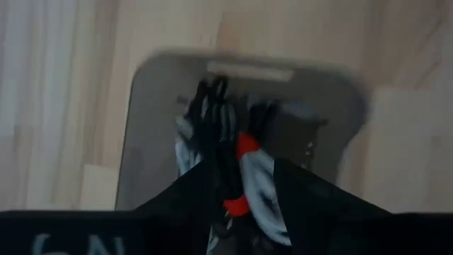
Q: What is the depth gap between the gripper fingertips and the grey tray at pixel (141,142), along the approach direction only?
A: 94 mm.
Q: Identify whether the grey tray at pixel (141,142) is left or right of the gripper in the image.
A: Left.
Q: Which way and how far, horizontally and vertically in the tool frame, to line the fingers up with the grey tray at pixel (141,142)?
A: 88 mm left, then 26 mm down.
